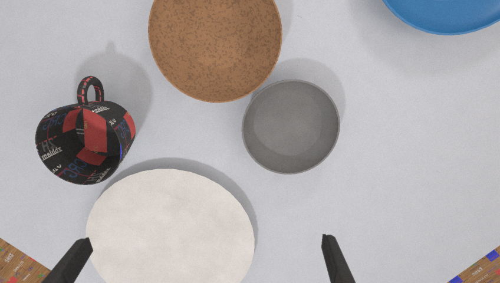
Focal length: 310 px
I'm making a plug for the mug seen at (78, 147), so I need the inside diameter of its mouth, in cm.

9 centimeters

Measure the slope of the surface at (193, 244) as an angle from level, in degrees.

0°

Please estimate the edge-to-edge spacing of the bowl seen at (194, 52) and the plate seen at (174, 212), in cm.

11 centimeters

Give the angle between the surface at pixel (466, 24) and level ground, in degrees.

42°

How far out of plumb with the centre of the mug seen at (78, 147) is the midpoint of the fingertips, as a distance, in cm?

17 centimeters

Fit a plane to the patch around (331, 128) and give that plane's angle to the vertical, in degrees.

32°

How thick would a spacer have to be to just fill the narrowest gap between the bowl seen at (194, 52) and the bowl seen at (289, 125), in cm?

1 centimeter

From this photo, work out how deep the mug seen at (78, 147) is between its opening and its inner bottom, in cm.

7 centimeters

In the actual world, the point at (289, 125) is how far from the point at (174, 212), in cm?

21 centimeters

